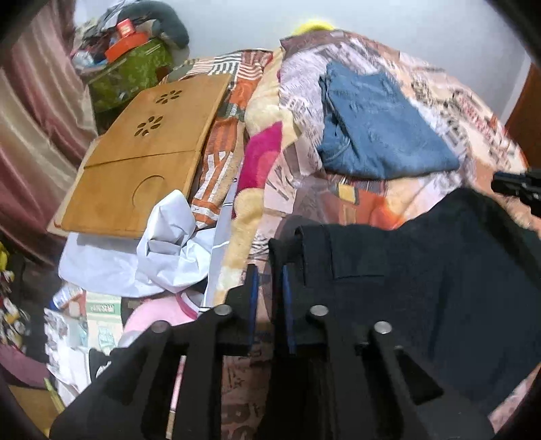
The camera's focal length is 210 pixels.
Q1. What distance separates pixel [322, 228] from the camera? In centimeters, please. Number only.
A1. 15.3

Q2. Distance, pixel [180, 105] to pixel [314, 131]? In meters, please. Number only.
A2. 0.350

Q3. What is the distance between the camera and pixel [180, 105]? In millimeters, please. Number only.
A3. 413

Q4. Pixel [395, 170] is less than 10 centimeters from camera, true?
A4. No.

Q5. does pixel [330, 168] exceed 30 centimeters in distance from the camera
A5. No.

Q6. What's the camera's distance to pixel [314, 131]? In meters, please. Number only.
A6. 0.263

